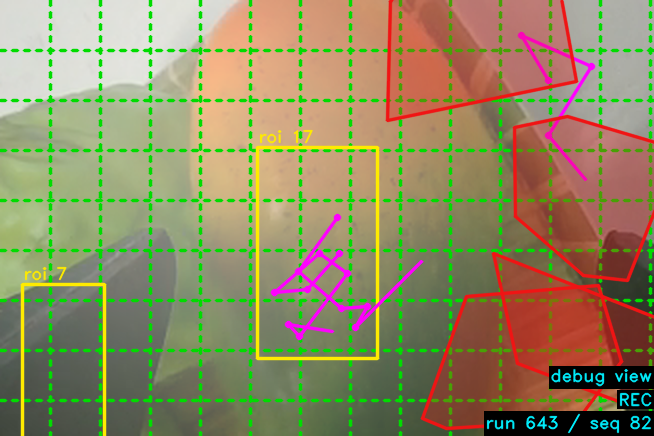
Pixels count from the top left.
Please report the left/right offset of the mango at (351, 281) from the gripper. 6mm to the left, roughly.
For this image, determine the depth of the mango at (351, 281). About 137mm.
